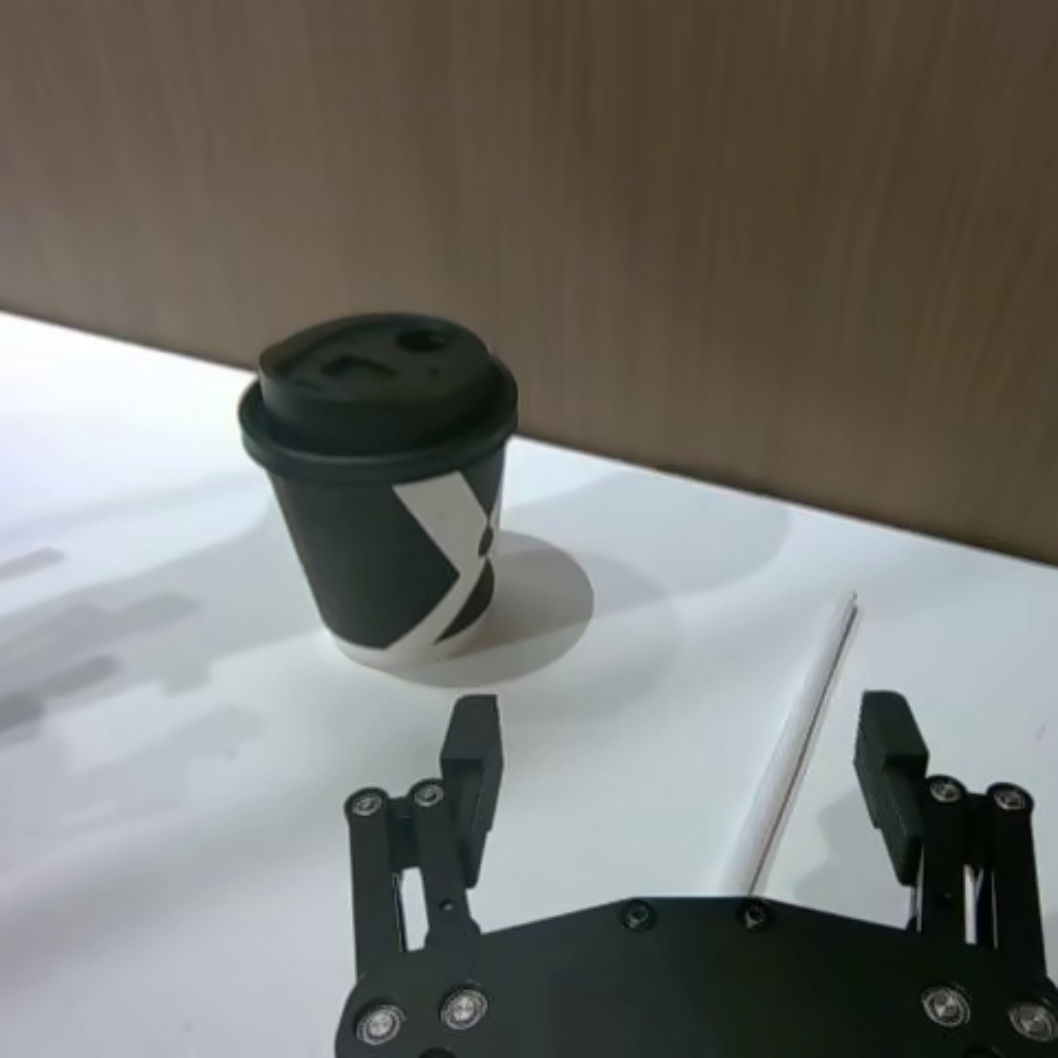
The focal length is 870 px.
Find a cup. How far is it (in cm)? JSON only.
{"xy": [380, 419], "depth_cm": 25.4}
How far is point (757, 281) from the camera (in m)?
0.37
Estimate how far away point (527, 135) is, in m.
0.37
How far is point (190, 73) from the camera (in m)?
0.42
